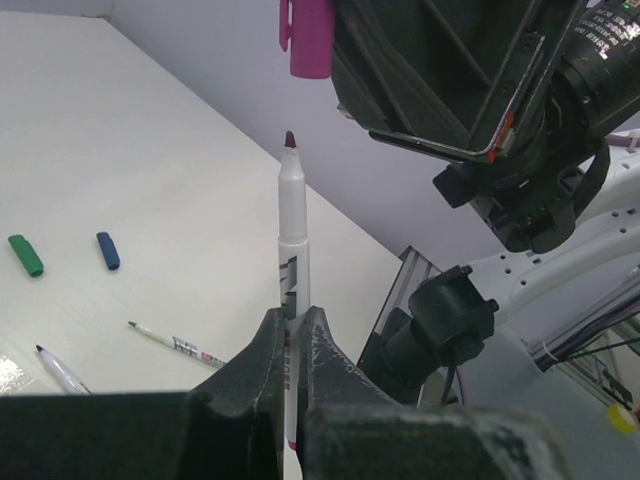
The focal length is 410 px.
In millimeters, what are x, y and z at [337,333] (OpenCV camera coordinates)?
(22, 116, 507)

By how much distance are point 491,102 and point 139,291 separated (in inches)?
13.97

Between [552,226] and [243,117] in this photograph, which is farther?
[243,117]

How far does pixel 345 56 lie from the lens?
0.131 meters

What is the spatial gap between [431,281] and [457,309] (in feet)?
0.134

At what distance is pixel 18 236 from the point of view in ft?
1.165

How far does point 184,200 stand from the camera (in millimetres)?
526

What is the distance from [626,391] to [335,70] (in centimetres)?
98.5

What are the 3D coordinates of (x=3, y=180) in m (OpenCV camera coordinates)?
(-0.309, -0.058, 0.399)

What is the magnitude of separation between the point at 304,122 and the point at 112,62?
324mm

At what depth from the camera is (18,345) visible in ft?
0.997

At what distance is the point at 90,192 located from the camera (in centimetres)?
44.8

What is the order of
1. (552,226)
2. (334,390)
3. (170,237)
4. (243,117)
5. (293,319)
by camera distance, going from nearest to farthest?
(334,390)
(293,319)
(552,226)
(170,237)
(243,117)

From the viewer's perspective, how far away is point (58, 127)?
0.493 meters

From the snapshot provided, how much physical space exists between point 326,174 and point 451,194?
1.603ft

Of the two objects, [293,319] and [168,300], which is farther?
[168,300]

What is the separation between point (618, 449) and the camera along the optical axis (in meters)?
0.666

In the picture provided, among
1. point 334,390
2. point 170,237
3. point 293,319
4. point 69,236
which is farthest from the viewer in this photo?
point 170,237

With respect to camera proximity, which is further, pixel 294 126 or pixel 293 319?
pixel 294 126

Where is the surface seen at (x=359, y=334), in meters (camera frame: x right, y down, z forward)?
(0.050, 0.122, 0.528)

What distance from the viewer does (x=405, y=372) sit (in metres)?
0.478

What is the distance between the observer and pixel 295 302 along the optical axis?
0.444 ft

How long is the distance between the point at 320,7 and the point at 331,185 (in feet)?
2.165
